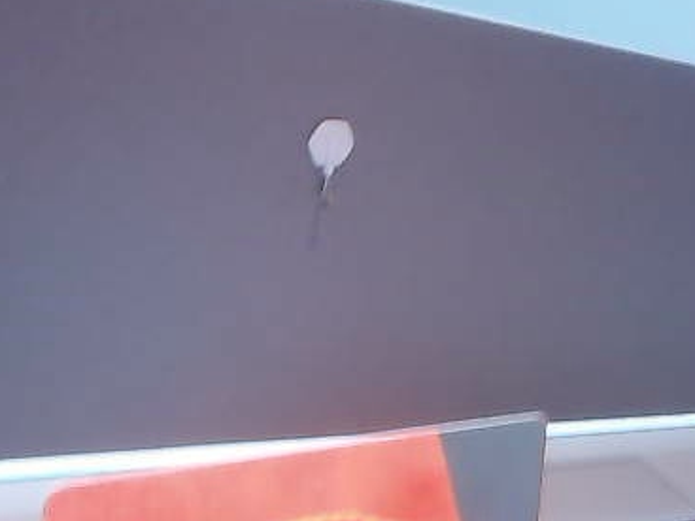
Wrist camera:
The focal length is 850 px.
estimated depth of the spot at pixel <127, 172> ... 49.5 centimetres
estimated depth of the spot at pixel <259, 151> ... 52.9 centimetres
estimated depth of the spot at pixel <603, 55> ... 61.7 centimetres
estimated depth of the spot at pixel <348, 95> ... 54.0 centimetres
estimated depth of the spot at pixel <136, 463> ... 59.9 centimetres
